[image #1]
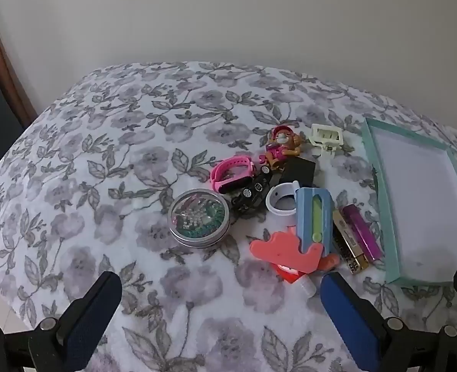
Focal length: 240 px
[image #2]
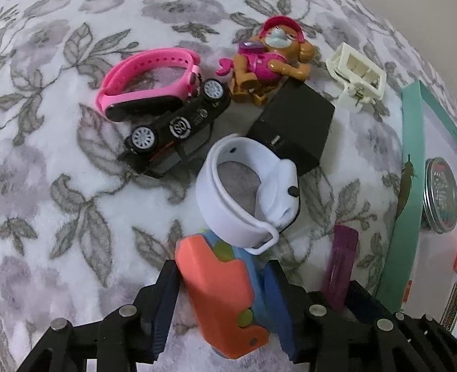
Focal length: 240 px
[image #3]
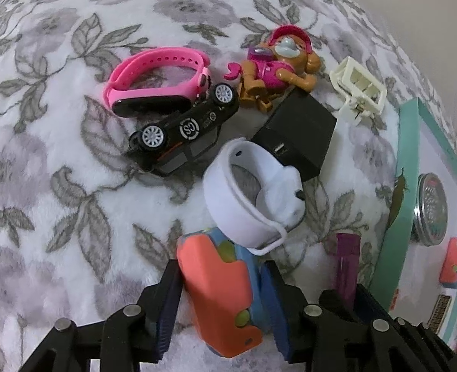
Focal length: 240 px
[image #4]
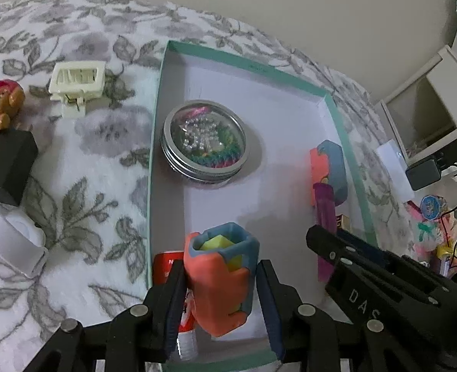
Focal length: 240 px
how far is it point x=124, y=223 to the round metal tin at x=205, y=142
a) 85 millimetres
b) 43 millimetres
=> a)
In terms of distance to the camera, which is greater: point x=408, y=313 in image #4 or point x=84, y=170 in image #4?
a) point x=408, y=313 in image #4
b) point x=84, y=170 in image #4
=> b)
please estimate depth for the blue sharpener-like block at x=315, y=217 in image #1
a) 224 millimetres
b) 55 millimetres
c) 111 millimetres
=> a)
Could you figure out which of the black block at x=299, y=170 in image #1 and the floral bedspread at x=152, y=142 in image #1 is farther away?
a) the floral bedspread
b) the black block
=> a)
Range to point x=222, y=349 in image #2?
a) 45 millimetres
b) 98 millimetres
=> b)
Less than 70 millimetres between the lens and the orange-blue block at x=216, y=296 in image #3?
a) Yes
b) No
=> b)
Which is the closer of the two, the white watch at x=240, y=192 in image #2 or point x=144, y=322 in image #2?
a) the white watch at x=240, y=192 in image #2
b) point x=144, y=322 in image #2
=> b)
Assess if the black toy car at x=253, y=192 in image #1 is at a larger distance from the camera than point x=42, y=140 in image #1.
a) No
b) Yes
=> a)
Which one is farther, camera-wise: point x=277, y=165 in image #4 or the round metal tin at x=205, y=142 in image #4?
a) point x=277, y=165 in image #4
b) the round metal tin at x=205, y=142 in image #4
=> a)
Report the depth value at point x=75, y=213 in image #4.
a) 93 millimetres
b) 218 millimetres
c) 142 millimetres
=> c)
